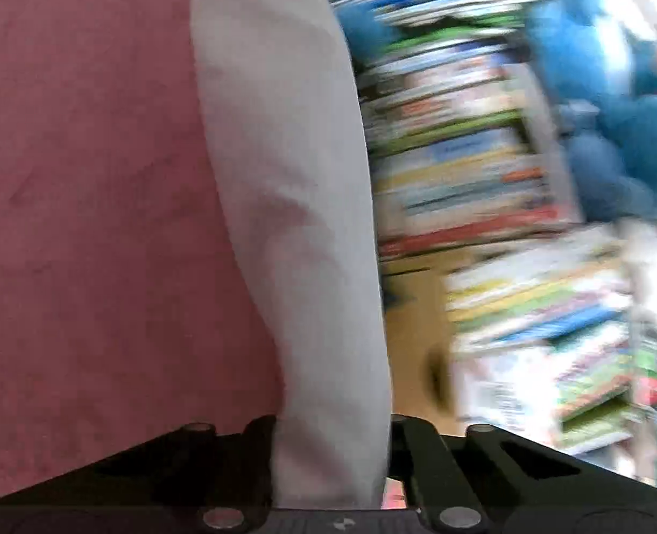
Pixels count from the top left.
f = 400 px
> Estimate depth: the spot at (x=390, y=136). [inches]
18.4 inches.
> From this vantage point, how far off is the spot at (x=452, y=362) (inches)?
16.6 inches.
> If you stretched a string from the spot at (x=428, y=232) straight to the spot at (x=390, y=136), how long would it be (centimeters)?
12.2 centimeters.
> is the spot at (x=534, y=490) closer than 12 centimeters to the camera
Yes.
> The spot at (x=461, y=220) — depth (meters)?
0.447 meters.
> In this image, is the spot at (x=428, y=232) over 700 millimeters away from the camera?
No.
